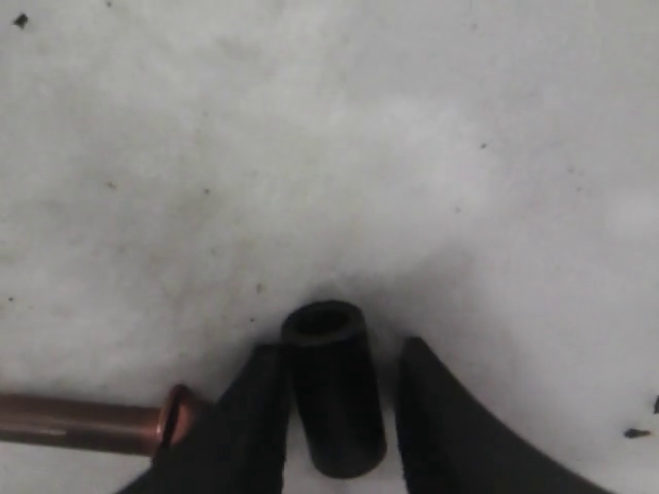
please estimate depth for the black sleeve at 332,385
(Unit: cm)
roughly 9.7 cm

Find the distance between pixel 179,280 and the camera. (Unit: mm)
roughly 102 mm

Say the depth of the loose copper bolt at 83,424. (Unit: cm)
roughly 10.4 cm

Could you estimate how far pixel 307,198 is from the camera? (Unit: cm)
roughly 9.9 cm

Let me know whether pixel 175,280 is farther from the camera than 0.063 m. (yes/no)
yes

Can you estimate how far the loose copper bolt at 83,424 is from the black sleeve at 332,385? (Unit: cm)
roughly 5.2 cm

